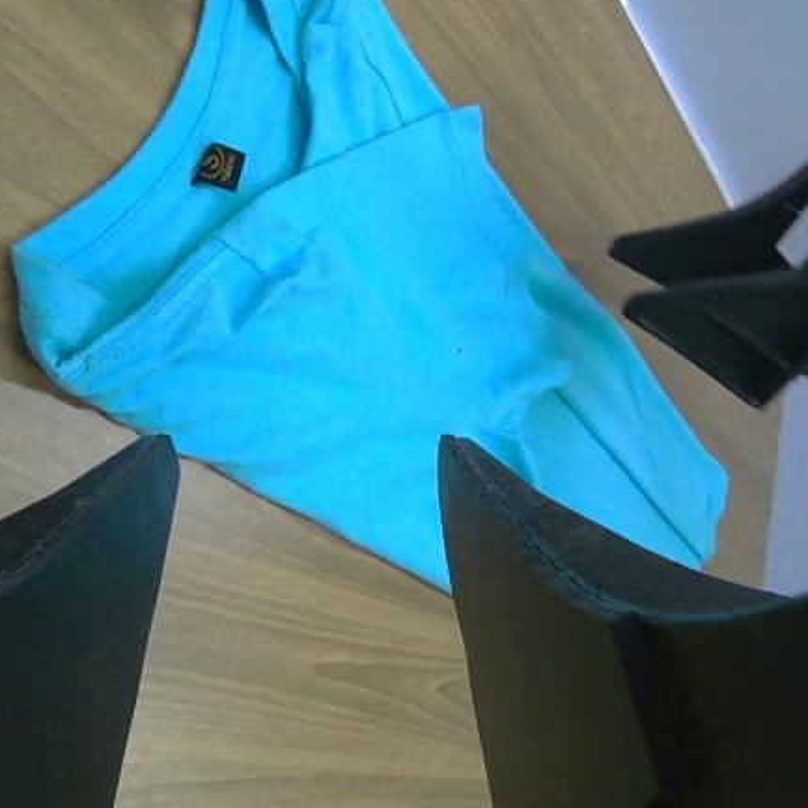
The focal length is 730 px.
How far in front of the tool tip does the small dark label at [221, 168] sit along the gripper's pointing direction, ignoring sideways offset?
(A) 83 millimeters
(B) 154 millimeters
Answer:
B
Need the left-right offset of the small dark label at [221, 168] wrt the fingertips.
(A) 37 millimeters left
(B) 37 millimeters right
Answer:
A
fingertips to the t-shirt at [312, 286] under 300 millimeters?
(A) Yes
(B) No
Answer:
A
